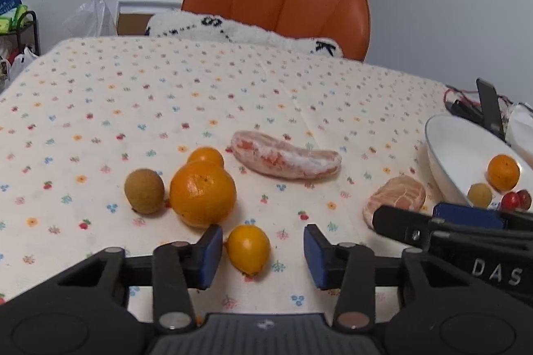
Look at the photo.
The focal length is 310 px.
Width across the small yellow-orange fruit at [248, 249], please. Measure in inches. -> 1.0 in
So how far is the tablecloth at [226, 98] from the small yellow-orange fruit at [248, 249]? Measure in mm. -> 188 mm
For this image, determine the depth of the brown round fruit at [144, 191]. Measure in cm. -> 16.8 cm
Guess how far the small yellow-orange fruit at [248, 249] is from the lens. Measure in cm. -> 15.6 cm
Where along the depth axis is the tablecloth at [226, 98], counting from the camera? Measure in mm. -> 306 mm
